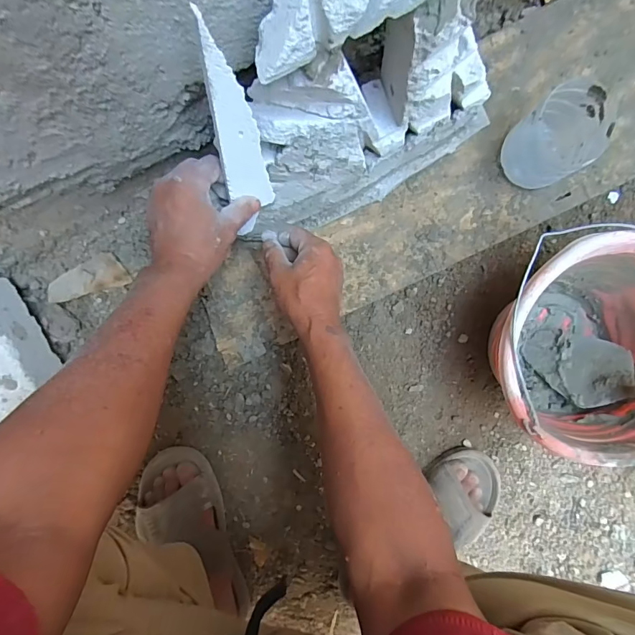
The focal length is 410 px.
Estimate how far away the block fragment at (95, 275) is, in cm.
57.0
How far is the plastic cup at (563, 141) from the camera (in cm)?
48.9
